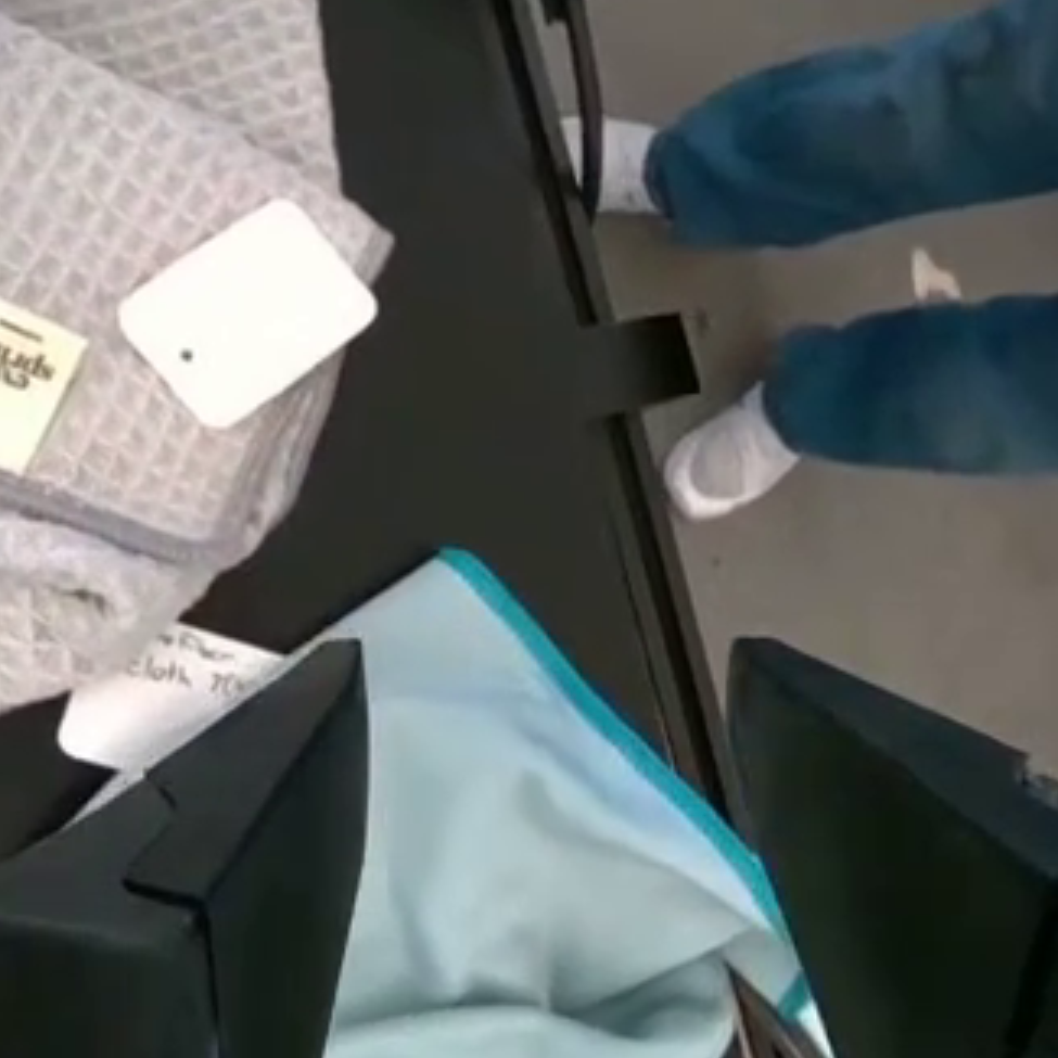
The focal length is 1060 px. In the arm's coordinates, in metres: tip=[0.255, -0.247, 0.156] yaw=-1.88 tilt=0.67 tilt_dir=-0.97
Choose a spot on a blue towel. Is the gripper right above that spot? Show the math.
Blue towel: pixel (519, 821)
Spot straight below the gripper: (208, 700)
Error right in the image ≈ 0.063 m
Error up in the image ≈ -0.027 m
Image right, in the arm's axes = (cos(yaw), sin(yaw)) = (cos(-1.88), sin(-1.88)) = (-0.304, -0.953)
Image up, in the arm's axes = (-sin(yaw), cos(yaw)) = (0.953, -0.304)
Move = error right * image right + error up * image up = 0.063 * (-0.304, -0.953) + (-0.027) * (0.953, -0.304) = (-0.045, -0.052) m
Target = tip + move = (0.255, -0.247) + (-0.045, -0.052) = (0.210, -0.299) m
Distance to move = sqrt((-0.045)^2 + (-0.052)^2) = 0.069 m
Lined up (within 0.02 m)? 0.069 >= 0.02, so no
